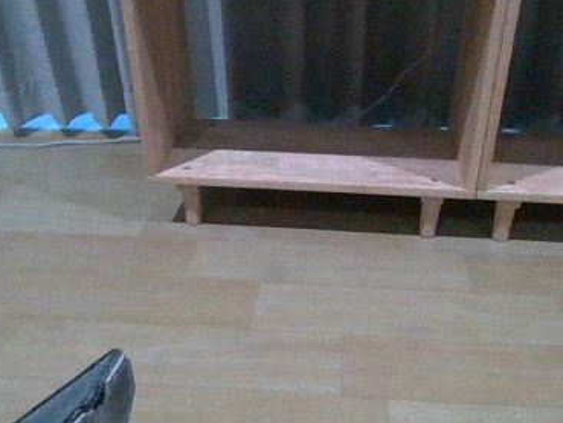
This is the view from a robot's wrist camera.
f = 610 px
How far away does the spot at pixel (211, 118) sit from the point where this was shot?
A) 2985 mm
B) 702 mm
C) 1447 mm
C) 1447 mm
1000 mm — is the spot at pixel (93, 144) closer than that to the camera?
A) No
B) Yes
A) No
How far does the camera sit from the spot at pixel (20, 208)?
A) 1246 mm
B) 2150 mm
A) 1246 mm
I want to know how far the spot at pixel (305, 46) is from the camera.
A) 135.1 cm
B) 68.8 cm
A) 135.1 cm
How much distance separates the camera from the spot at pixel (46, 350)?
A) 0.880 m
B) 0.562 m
A) 0.880 m
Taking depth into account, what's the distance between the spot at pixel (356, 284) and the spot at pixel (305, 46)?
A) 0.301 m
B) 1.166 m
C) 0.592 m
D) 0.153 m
C) 0.592 m
